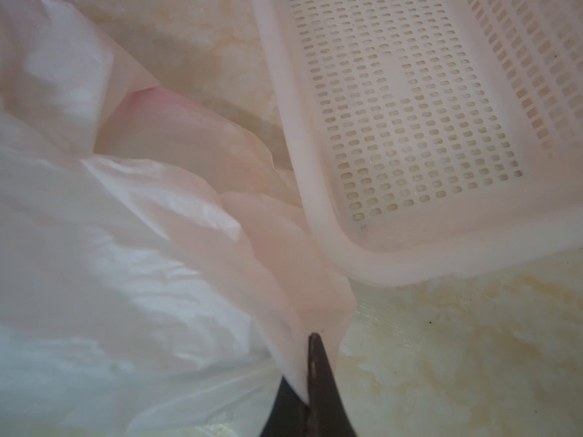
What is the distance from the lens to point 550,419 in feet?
0.601

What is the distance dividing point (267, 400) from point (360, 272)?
116 millimetres

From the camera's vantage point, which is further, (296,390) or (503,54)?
(503,54)

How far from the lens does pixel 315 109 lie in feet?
0.791

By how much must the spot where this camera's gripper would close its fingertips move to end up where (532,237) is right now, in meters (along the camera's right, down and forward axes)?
(0.109, -0.038, 0.013)

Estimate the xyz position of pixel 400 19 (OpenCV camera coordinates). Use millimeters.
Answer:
(123, -210, 260)

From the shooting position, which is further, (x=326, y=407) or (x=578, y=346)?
(x=578, y=346)

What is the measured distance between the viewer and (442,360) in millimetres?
196

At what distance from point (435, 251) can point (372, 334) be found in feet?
0.386

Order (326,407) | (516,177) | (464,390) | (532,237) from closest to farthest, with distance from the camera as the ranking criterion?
1. (326,407)
2. (532,237)
3. (464,390)
4. (516,177)

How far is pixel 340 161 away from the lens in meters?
0.229

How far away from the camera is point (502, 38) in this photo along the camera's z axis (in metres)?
0.224

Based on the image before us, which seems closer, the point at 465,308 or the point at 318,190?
the point at 318,190

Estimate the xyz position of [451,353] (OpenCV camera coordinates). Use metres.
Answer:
(0.131, 0.102, 0.196)

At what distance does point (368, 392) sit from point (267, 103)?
26.0cm

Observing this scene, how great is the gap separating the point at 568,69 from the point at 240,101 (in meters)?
0.290

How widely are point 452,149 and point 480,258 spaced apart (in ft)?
0.520

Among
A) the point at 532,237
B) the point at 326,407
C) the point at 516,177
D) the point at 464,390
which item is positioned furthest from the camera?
the point at 516,177

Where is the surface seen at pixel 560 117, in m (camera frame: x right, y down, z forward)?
(0.233, -0.082, 0.195)

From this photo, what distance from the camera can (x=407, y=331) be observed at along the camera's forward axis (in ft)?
0.660

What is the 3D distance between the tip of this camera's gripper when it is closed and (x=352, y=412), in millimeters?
140

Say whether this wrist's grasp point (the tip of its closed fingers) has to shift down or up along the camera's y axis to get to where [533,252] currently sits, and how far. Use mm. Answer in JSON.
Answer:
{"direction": "up", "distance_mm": 31}

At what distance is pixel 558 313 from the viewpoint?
198 millimetres

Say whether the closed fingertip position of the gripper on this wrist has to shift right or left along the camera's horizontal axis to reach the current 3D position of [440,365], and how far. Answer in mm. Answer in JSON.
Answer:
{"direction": "right", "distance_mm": 115}

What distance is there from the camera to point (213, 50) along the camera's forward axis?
0.269 m

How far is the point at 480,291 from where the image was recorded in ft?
0.671

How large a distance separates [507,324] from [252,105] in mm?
297
